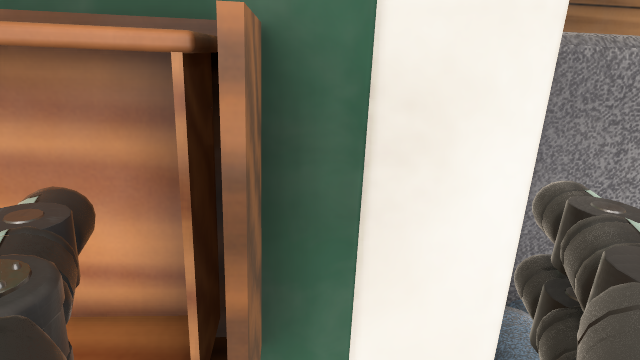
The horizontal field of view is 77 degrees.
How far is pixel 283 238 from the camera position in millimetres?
246

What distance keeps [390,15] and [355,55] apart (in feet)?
0.097

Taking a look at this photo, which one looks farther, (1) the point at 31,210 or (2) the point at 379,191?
(2) the point at 379,191

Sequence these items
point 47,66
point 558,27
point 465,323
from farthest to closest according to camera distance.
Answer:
point 465,323 > point 558,27 > point 47,66

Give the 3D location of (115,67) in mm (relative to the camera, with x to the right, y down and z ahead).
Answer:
(-101, -55, 200)

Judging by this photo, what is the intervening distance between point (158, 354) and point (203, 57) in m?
0.154

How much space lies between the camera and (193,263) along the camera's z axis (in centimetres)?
17.4

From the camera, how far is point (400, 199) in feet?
0.829

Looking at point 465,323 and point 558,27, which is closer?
point 558,27

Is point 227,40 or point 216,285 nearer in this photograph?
point 227,40

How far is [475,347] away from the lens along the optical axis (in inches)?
11.53

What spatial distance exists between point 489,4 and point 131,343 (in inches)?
10.58

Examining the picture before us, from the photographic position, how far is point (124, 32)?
143 millimetres

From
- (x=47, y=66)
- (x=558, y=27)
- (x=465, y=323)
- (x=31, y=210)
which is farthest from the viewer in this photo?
(x=465, y=323)

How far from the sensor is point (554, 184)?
0.147m

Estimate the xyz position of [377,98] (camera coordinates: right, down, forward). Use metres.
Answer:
(0.033, -0.047, 0.232)

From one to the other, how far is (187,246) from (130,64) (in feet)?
0.319

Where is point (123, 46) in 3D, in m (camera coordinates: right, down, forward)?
(-0.070, -0.048, 0.145)

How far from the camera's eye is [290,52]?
21.3 centimetres

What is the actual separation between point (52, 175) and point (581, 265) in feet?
0.774

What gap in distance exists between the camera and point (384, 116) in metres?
0.236

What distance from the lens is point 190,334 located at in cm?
18.5

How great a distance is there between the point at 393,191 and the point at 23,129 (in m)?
0.203
